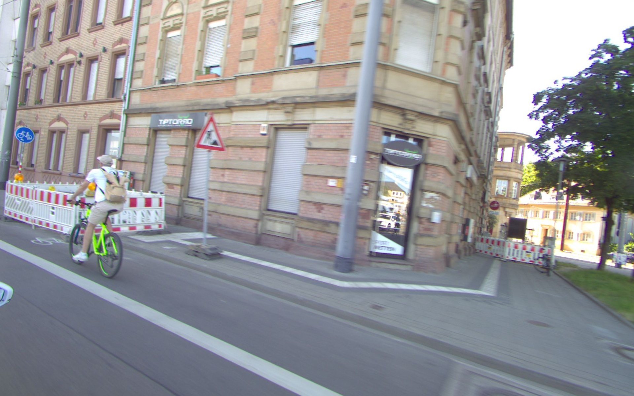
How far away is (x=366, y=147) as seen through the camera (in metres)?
7.05

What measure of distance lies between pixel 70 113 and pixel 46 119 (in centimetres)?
265

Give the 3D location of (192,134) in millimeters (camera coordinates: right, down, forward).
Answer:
(-4436, -2462, 11436)

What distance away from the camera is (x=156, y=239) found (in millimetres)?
8361

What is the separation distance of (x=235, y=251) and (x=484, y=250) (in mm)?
15979

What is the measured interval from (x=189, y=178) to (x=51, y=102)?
455 inches

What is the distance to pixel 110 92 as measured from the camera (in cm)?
1425

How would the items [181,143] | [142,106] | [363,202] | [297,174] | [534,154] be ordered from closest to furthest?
[363,202] → [297,174] → [181,143] → [142,106] → [534,154]

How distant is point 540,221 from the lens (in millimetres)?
60233

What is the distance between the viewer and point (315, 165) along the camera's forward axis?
8.47 m

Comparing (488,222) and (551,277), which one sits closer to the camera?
(551,277)

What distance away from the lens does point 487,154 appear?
2203 centimetres

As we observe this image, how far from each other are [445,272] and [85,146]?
16.4 m

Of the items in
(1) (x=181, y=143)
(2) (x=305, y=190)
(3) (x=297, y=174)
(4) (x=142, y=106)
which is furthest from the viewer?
(4) (x=142, y=106)

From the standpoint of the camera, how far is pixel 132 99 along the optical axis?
13.2 m

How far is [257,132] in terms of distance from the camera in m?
9.59

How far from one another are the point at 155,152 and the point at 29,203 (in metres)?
4.60

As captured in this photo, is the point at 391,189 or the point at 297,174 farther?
the point at 391,189

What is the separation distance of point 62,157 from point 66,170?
86 centimetres

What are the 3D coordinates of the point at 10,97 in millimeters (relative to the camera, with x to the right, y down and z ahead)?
(-18828, -6412, 19913)

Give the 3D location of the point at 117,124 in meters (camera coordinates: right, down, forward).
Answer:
(-8.39, -3.32, 13.62)

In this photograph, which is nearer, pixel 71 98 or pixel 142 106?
pixel 142 106

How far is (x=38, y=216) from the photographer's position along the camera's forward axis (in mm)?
8474
